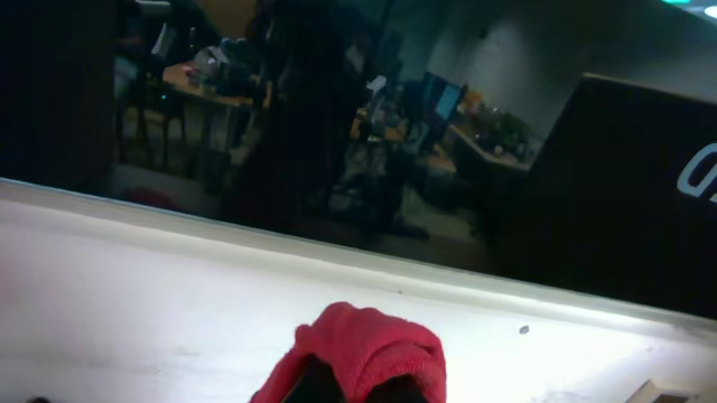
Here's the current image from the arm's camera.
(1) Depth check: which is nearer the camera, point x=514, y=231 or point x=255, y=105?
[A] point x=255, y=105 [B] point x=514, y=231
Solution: A
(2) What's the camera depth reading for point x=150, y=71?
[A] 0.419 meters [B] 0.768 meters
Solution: A
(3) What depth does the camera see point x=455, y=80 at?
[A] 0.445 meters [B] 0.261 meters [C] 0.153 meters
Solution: A
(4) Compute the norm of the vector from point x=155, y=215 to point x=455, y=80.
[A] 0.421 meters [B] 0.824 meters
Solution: A
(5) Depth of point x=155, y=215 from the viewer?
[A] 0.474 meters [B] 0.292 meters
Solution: A
